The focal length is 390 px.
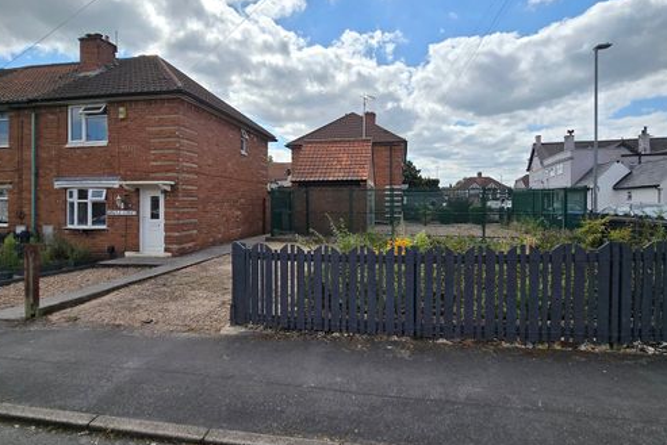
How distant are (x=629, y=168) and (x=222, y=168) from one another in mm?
43801

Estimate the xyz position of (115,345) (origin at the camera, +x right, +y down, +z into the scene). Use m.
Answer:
(-2.89, 1.62, 5.26)

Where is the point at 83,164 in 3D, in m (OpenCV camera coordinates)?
(-8.82, -2.07, 13.55)

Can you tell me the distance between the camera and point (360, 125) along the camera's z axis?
103 feet

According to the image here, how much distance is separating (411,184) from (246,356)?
42.3m

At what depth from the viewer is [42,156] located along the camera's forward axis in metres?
14.0

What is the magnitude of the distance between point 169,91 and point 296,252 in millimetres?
9657

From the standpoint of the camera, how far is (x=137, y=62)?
604 inches

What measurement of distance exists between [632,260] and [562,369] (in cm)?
187

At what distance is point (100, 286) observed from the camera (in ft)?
27.7

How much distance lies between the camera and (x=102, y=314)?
22.0 feet

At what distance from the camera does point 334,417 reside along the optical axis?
3.51 meters

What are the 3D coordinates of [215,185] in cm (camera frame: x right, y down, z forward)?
(-466, -147, 1530)

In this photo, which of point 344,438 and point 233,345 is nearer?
point 344,438

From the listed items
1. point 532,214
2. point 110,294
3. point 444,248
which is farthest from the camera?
point 532,214

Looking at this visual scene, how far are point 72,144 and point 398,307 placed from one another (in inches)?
539

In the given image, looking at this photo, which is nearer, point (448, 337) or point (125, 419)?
point (125, 419)

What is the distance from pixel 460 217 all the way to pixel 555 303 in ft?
42.4

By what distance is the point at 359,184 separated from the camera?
18.5 metres

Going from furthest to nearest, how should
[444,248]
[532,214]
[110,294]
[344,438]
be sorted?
1. [532,214]
2. [110,294]
3. [444,248]
4. [344,438]

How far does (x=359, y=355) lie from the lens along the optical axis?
4823 millimetres

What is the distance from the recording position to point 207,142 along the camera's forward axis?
1460 centimetres

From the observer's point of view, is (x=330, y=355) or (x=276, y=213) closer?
(x=330, y=355)
